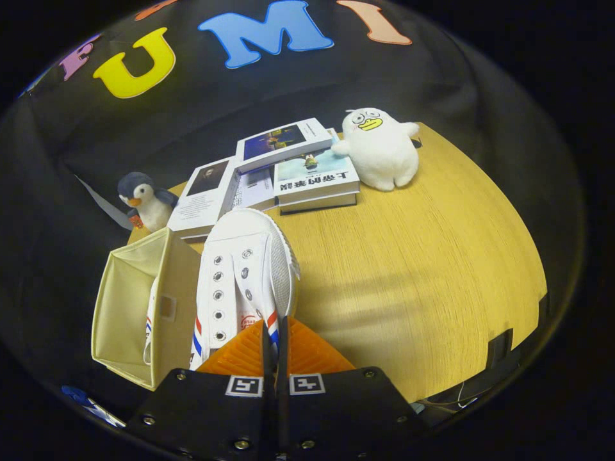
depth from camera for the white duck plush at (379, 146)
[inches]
14.4 inches
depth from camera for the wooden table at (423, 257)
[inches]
13.1 inches
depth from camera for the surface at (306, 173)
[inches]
16.9 inches
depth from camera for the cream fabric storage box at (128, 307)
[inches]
11.1 inches
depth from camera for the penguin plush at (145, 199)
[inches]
17.0 inches
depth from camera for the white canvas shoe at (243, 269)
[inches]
5.8 inches
